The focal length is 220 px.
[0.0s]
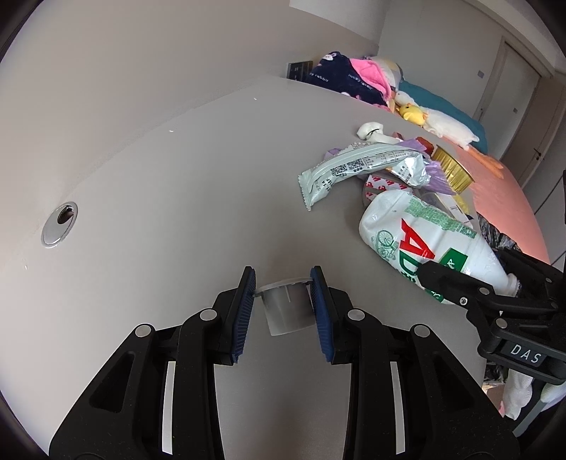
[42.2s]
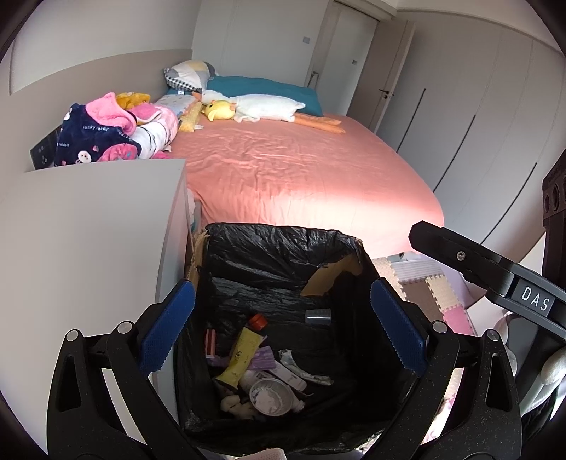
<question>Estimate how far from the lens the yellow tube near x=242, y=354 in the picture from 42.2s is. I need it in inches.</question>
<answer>14.6 inches</answer>
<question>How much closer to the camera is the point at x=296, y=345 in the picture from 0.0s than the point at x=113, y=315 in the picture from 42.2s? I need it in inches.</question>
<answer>1.1 inches</answer>
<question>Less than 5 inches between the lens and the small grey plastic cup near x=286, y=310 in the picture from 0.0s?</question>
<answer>yes</answer>
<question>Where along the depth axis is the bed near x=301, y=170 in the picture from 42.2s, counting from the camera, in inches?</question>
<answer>39.5 inches</answer>
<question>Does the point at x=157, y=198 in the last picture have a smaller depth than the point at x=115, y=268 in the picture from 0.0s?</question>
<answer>no</answer>
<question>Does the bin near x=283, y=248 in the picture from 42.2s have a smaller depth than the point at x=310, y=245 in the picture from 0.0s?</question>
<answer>no</answer>
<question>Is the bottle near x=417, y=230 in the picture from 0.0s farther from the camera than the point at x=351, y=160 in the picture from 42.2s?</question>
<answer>no</answer>
